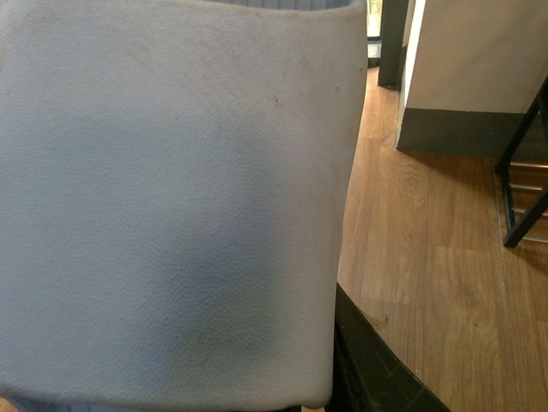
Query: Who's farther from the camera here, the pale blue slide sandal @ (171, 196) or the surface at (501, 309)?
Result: surface at (501, 309)
